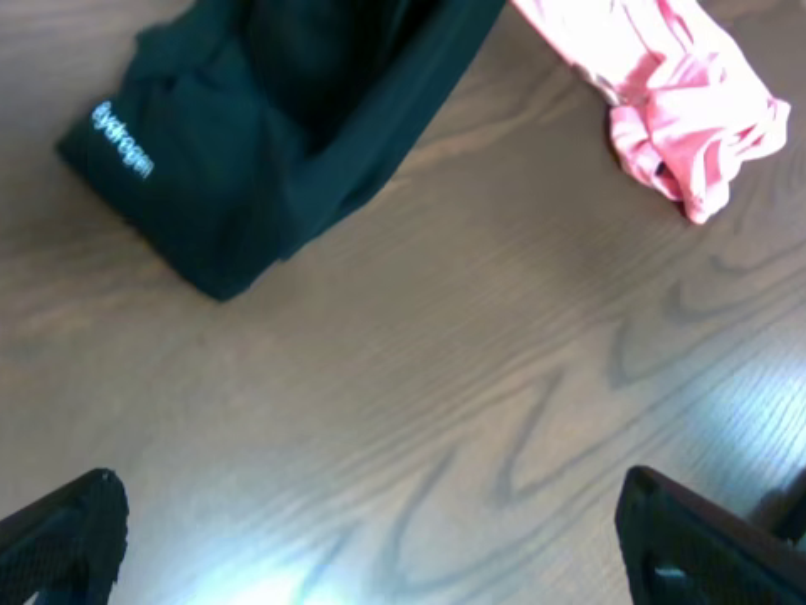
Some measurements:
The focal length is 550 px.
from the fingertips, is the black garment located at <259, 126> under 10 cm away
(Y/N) N
